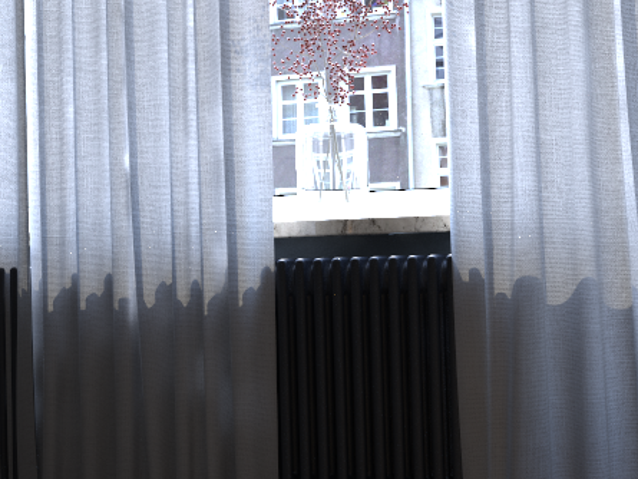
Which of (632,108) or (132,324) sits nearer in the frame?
(632,108)

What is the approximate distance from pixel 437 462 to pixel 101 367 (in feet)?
2.84

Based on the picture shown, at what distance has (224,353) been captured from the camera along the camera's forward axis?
302 centimetres

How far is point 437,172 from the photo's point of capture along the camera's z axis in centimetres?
323

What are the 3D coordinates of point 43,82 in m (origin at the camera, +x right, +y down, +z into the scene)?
(-0.68, -0.39, 3.16)

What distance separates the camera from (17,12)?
323cm

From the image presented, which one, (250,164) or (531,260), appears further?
(250,164)

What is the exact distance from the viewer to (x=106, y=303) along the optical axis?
3145 mm

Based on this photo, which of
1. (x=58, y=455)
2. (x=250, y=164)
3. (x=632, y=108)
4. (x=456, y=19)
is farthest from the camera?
(x=58, y=455)

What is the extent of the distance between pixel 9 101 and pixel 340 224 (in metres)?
0.94

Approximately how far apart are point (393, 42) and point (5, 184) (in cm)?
106

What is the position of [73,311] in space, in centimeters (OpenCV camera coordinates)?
(-60, 18, 319)

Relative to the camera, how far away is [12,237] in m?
3.29

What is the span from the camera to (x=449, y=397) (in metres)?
2.92

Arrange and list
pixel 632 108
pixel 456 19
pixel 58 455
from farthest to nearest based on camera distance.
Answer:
1. pixel 58 455
2. pixel 456 19
3. pixel 632 108

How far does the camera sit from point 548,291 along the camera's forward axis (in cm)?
268

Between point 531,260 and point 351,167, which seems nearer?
point 531,260

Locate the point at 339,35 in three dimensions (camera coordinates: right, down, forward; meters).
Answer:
(0.05, -0.50, 3.09)

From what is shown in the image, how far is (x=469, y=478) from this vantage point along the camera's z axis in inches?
110

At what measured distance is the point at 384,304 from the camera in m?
2.94

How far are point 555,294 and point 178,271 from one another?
899 millimetres

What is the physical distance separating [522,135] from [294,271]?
25.4 inches

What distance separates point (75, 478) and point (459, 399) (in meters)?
1.01
